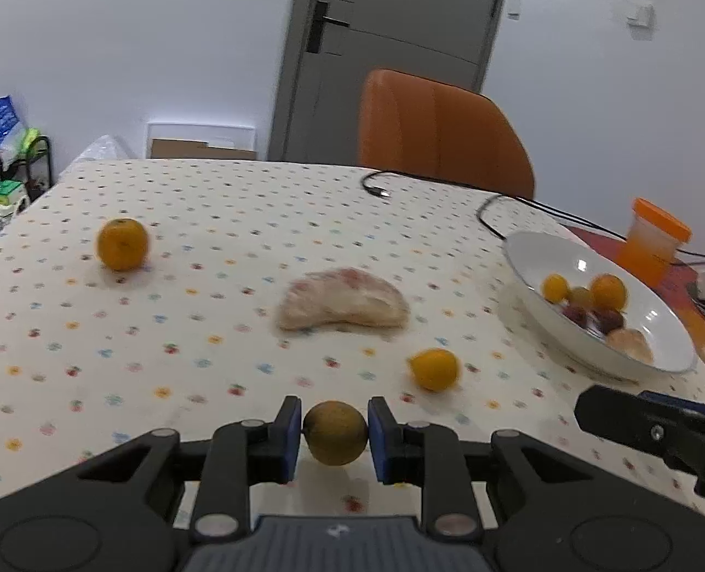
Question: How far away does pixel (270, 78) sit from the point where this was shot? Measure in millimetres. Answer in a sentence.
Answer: The camera sees pixel (270, 78) at a depth of 1499 mm.

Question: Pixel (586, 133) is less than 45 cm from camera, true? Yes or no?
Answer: No

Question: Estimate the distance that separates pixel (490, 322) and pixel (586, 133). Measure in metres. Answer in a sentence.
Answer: Measured in 3D, the distance from pixel (490, 322) to pixel (586, 133) is 1.174 m.

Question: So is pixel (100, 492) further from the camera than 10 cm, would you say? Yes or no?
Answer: No

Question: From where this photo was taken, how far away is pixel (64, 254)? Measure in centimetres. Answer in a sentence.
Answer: Pixel (64, 254) is at a depth of 25.5 cm.

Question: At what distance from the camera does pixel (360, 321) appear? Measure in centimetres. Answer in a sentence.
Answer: From the viewpoint of this photo, pixel (360, 321) is 25.5 cm away.

